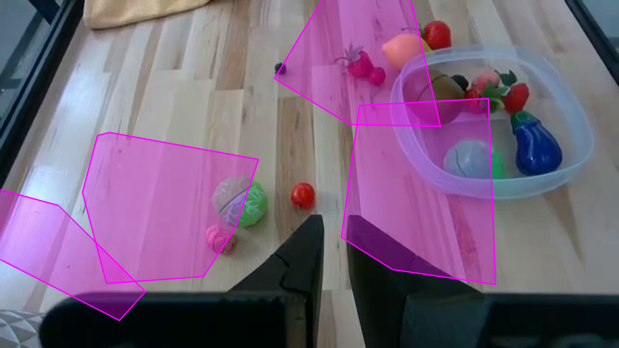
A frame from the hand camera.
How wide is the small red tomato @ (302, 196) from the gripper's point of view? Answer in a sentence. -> The span of the small red tomato @ (302, 196) from edge to edge is 0.024 meters.
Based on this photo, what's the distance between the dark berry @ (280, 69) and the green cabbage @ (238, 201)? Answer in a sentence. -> In the real scene, the dark berry @ (280, 69) and the green cabbage @ (238, 201) are separated by 0.194 meters, point to point.
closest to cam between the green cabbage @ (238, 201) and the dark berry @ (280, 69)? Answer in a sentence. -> The green cabbage @ (238, 201) and the dark berry @ (280, 69) differ in depth, and the closer of them is the green cabbage.
